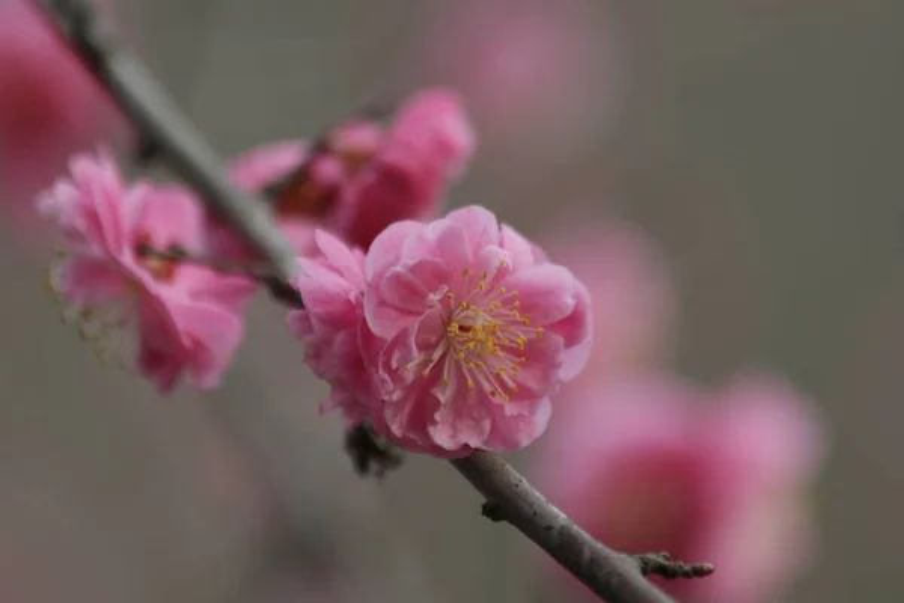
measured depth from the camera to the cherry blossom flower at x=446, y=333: 16.4 cm
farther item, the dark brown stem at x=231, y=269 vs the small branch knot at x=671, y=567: the dark brown stem
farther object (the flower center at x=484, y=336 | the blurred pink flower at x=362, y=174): the blurred pink flower
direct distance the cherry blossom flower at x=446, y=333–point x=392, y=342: 1.1 cm
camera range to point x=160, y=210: 19.6 cm
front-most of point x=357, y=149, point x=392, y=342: point x=392, y=342
